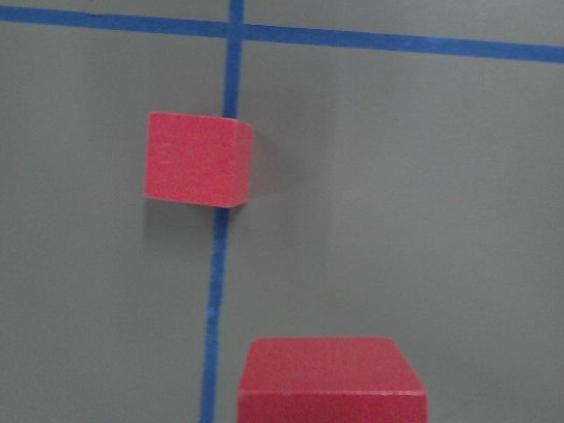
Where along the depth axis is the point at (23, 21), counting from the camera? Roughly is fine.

Roughly 32 cm

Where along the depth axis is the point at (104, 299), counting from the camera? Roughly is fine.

Roughly 33 cm

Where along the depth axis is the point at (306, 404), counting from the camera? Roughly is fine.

Roughly 12 cm

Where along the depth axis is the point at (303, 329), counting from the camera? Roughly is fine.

Roughly 32 cm

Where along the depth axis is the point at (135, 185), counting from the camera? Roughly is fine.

Roughly 32 cm

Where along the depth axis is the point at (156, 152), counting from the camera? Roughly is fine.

Roughly 27 cm

